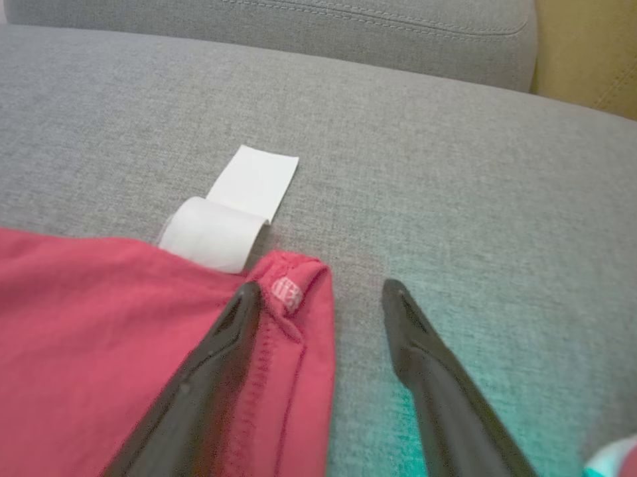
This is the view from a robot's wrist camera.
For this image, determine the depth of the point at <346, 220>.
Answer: About 12 cm
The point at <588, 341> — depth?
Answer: About 10 cm
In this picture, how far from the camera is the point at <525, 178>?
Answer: About 14 cm
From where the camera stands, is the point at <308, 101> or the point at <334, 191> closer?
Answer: The point at <334, 191>
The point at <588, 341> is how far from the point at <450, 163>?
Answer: About 8 cm
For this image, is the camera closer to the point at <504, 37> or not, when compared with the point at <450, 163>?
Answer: No
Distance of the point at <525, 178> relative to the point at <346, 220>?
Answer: About 8 cm
